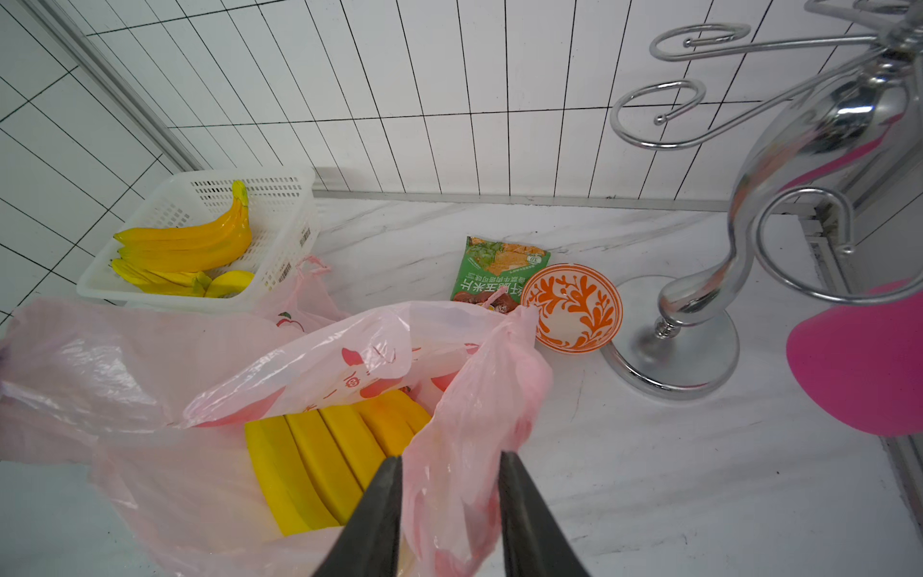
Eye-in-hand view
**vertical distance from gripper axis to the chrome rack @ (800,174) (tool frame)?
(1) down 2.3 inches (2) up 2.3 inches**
2

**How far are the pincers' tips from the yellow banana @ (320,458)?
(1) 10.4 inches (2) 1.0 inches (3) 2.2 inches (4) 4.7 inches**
1

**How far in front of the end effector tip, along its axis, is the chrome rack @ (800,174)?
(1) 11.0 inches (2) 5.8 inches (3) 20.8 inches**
2

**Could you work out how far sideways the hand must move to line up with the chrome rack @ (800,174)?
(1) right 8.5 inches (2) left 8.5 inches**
1

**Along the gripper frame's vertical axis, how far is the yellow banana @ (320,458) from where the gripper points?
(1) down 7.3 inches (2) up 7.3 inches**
1

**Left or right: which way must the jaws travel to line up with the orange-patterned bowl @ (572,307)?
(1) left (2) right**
2

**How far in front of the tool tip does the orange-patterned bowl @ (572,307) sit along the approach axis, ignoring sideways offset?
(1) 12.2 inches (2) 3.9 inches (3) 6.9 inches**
1

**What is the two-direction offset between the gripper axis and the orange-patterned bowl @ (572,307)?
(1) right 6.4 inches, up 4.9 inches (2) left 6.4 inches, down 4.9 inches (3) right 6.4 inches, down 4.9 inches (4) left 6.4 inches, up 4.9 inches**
3

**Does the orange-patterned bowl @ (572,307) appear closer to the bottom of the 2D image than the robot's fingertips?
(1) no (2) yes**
1

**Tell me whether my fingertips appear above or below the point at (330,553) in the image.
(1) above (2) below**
1

